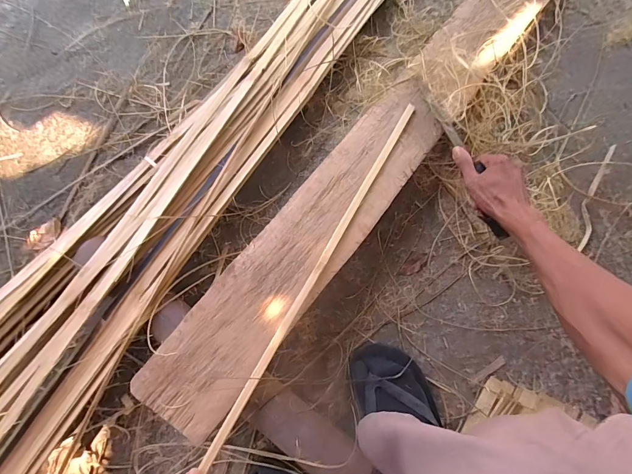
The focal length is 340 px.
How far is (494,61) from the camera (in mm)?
597

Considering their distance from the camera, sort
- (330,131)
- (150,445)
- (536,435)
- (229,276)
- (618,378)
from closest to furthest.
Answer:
(536,435) → (618,378) → (229,276) → (150,445) → (330,131)

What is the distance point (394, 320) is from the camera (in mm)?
574

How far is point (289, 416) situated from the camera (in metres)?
0.48

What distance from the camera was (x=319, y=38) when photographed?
2.090 feet

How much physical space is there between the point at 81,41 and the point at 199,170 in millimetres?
431

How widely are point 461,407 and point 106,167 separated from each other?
0.75 metres

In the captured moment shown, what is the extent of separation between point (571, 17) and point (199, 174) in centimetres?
84.1

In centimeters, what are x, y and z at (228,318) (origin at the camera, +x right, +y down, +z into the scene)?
(-12.1, 11.2, 46.5)

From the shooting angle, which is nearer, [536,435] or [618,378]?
[536,435]

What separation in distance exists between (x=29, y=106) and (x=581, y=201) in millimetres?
1058

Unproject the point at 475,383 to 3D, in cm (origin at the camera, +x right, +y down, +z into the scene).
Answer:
(25.8, 23.7, 55.0)

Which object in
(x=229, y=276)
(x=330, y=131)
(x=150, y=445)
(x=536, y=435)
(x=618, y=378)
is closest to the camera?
(x=536, y=435)

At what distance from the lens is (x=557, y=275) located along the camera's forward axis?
0.37 meters

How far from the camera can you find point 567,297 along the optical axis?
0.36m

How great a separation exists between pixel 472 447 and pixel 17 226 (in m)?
0.75

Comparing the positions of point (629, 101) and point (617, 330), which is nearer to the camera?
point (617, 330)

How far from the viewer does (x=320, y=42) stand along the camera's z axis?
2.086 ft

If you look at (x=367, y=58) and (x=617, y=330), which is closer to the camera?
(x=617, y=330)

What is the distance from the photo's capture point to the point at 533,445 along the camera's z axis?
15.1 cm

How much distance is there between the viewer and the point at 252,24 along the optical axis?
70.1cm

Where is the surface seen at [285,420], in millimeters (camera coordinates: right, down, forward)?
(-44, 261, 483)

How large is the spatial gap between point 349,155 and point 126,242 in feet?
1.22
